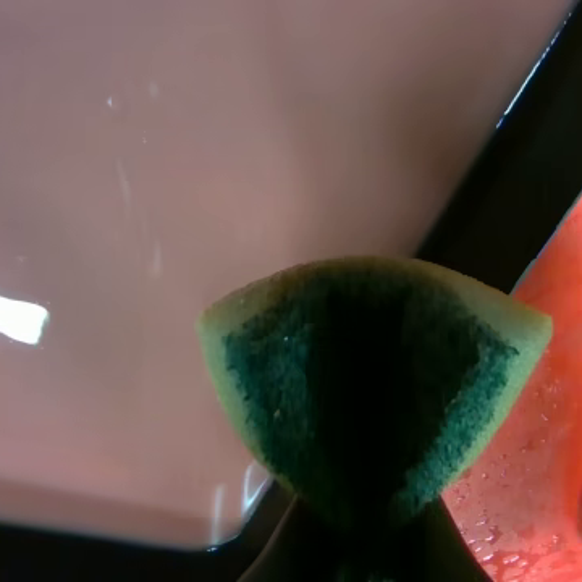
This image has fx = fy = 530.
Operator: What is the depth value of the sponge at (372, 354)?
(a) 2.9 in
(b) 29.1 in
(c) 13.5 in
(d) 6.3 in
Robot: (a) 2.9 in
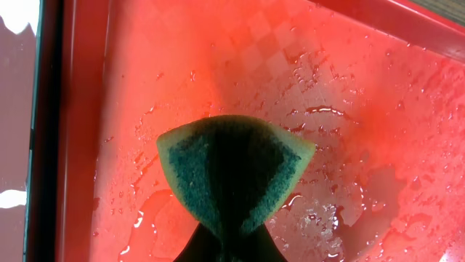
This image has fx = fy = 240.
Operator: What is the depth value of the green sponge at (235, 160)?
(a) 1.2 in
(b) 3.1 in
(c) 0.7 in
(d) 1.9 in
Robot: (b) 3.1 in
